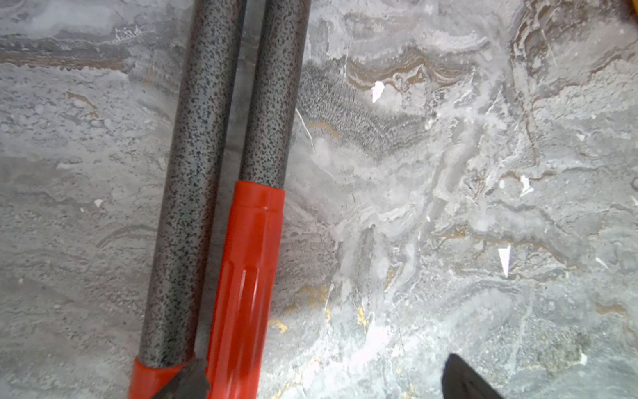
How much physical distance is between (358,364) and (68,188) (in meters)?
0.17

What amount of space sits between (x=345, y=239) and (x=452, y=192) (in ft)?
0.24

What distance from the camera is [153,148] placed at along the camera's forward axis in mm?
142

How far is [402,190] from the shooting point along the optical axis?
165 millimetres

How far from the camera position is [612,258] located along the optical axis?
0.19 m

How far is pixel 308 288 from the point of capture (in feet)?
0.50

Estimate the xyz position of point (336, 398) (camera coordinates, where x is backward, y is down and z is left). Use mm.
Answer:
(-150, 104, -10)

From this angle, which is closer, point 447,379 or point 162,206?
point 447,379

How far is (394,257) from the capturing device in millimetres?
162

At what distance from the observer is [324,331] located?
0.15 metres

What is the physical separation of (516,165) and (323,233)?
0.14 metres

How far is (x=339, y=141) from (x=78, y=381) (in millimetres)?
170

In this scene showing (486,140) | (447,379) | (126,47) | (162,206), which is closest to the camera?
(447,379)

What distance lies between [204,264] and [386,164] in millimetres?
111

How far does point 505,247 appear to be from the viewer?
177mm

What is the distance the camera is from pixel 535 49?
7.46 inches

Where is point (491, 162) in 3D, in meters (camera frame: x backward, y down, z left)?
(-0.178, -0.022, -0.112)

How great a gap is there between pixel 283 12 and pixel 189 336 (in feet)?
0.47

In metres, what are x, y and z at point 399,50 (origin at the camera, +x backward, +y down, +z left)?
(-0.170, -0.084, -0.049)

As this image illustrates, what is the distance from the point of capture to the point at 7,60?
133 mm

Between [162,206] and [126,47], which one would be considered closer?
[162,206]

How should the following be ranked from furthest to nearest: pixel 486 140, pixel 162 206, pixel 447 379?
pixel 486 140 → pixel 162 206 → pixel 447 379

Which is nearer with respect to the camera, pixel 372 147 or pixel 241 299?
pixel 241 299
